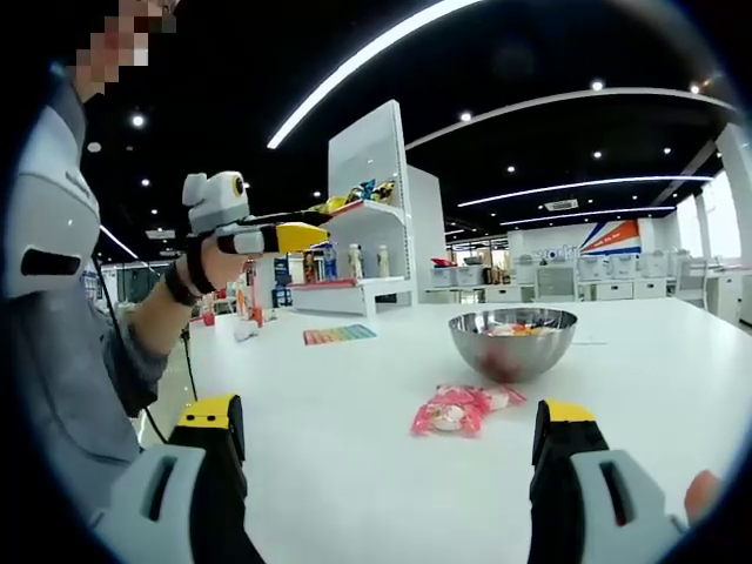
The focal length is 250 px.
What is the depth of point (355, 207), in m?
1.142
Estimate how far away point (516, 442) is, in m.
0.179
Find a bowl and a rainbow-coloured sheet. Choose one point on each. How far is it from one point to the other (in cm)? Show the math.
Bowl: at (502, 357), depth ≈ 26.4 cm
Rainbow-coloured sheet: at (320, 340), depth ≈ 68.7 cm
Gap across the image ≈ 33.9 cm
Depth gap = 68.7 - 26.4 = 42.3 cm
Distance = sqrt(gap across the image^2 + depth gap^2) = sqrt(33.9^2 + 42.3^2) = 54.2 cm
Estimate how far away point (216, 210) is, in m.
0.220
